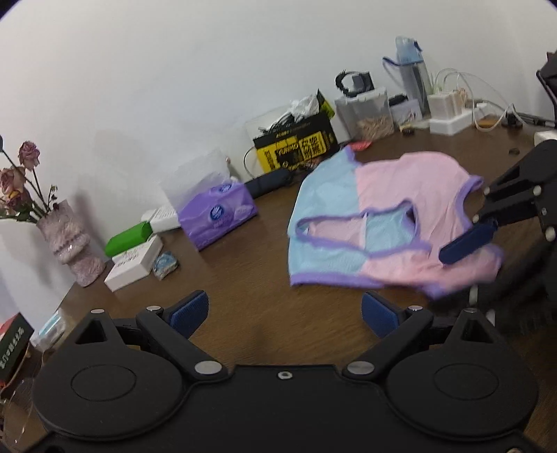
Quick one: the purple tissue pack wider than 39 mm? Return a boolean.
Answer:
true
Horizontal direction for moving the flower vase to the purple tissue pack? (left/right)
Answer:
right
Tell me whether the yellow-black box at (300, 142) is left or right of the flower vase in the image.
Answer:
right
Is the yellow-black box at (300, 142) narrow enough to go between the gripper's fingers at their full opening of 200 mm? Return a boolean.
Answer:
true
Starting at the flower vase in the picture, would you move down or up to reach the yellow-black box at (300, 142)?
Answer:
up
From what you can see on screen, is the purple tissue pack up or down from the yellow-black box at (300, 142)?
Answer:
down
